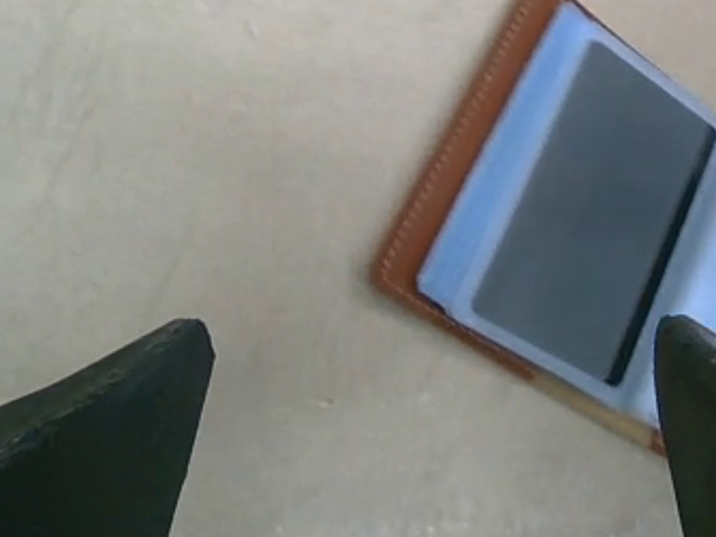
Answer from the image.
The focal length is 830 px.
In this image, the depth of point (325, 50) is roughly 22 centimeters.
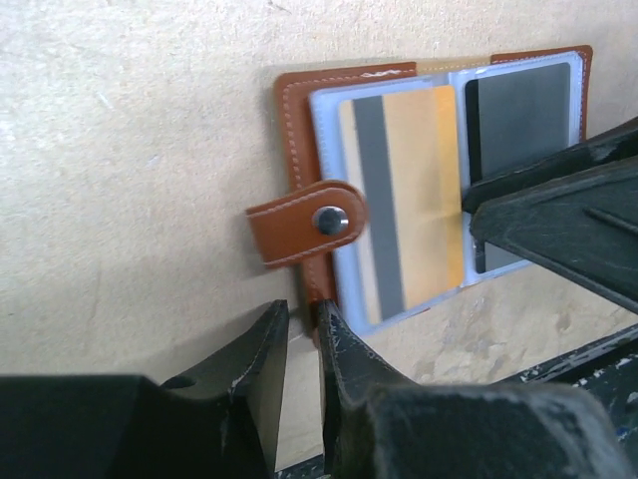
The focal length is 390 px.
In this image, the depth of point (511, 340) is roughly 22 centimeters.
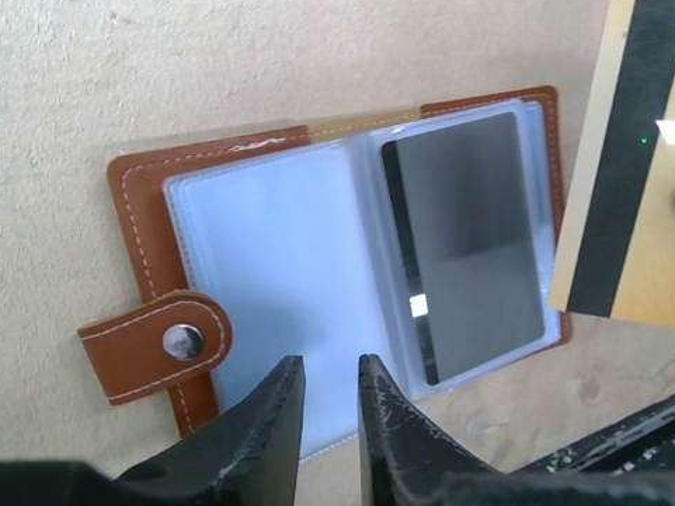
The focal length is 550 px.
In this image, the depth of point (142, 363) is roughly 14 centimeters.
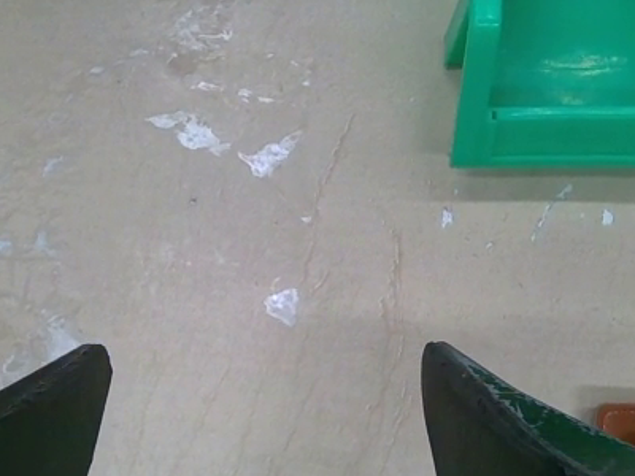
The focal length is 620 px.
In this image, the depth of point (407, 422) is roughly 28 centimeters.
